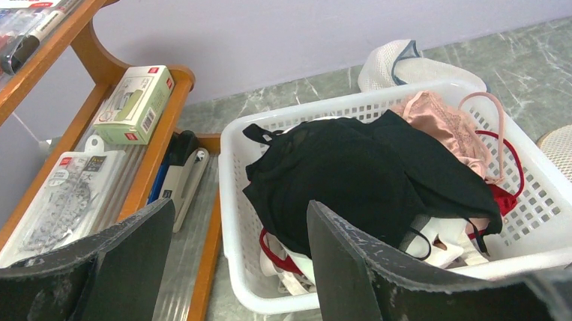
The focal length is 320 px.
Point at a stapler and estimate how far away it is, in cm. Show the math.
Position in the image: (189, 156)
Edge pixels: (165, 174), (196, 187)
Apparent size = sqrt((196 - 165)^2 + (187 - 174)^2) = 34 px
Physical size: about 5.3 cm
Distance from the camera = focal length * physical size / apparent size = 320 * 5.3 / 34 = 49.9 cm
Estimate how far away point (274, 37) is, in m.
0.587
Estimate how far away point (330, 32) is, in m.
0.598
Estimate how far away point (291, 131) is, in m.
0.392
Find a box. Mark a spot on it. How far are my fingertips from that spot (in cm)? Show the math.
Where the fingertips would meet: pixel (240, 206), depth: about 14.9 cm
Box: pixel (124, 124), depth: about 36.0 cm
Ahead = object depth - fingertip depth = 36.0 - 14.9 = 21.1 cm
Right of the fingertips: about -13.7 cm
Down from the fingertips: about -6.6 cm
Total distance = sqrt(ahead^2 + right^2 + down^2) = sqrt(21.1^2 + (-13.7)^2 + (-6.6)^2) = 26.0 cm
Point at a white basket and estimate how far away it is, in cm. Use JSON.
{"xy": [537, 231], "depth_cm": 33.6}
